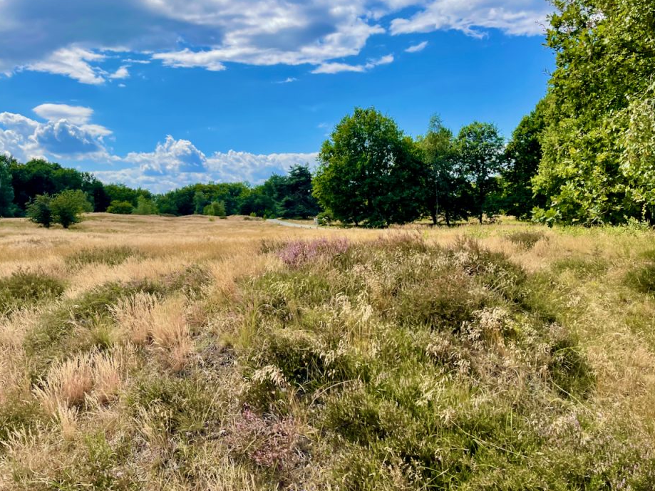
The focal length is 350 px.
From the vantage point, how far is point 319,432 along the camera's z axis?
315 cm

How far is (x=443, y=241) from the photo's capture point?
31.4 feet

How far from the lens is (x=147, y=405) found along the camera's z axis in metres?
3.55

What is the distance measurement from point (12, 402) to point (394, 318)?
435 centimetres

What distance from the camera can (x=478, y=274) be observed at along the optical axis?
20.5 ft

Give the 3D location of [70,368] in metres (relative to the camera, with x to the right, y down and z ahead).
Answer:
(-2.84, 1.36, 3.93)

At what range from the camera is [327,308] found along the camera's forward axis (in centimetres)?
500

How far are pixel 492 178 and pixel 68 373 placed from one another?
45.6 metres

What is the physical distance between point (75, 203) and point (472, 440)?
185 ft

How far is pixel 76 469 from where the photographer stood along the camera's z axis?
9.30 ft

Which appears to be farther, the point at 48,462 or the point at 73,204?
the point at 73,204

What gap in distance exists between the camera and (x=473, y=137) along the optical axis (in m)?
42.2

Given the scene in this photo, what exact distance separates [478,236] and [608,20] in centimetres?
776

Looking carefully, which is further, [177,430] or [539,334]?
[539,334]

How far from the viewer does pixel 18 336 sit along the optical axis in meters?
5.15

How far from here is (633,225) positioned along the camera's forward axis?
1126 cm

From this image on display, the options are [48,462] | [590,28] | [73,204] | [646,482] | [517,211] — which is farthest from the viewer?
[73,204]

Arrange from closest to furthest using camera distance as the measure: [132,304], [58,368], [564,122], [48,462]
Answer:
[48,462], [58,368], [132,304], [564,122]

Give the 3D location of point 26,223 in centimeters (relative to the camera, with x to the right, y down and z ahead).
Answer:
(-4167, -310, 4927)

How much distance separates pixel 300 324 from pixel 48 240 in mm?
23471

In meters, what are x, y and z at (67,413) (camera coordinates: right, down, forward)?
(-2.48, 1.60, 3.40)

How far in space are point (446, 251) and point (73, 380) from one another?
6.49 metres

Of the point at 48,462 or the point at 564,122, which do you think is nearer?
the point at 48,462
